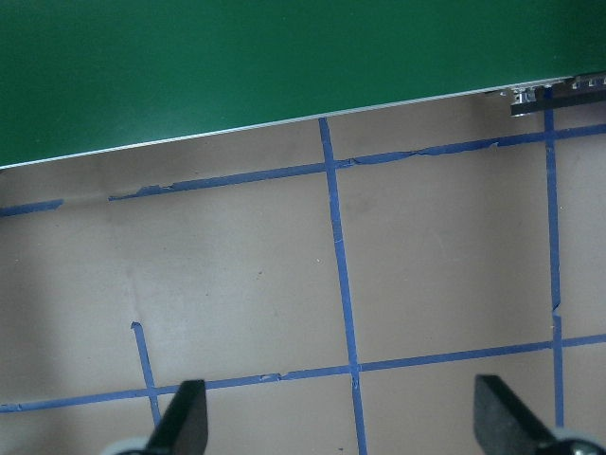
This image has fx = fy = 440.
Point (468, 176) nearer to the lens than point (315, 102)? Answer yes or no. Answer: No.
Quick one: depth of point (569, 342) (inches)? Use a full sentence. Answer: The z-distance from the camera to point (569, 342) is 20.1 inches.
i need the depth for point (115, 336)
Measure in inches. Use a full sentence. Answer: Looking through the camera, point (115, 336) is about 20.4 inches away.
